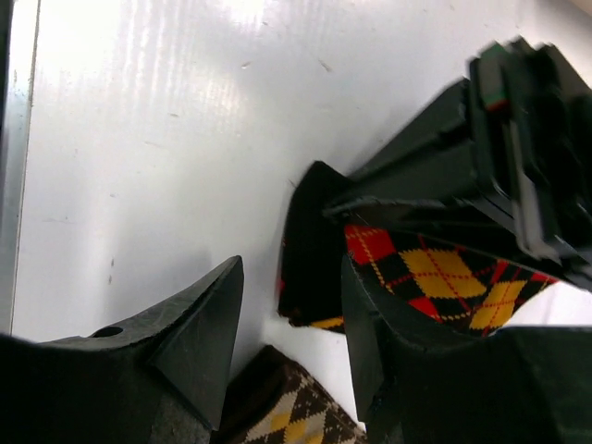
Find the distance between point (228, 226) and the camera. Measure in inches.
6.8 inches.
Find how much deeper point (270, 396) is than point (393, 174) in this image. Measure in inches.
Roughly 1.1 inches farther from the camera.
Which is the closer of the two, point (129, 186) or point (566, 133)?
Point (566, 133), by the look of it.
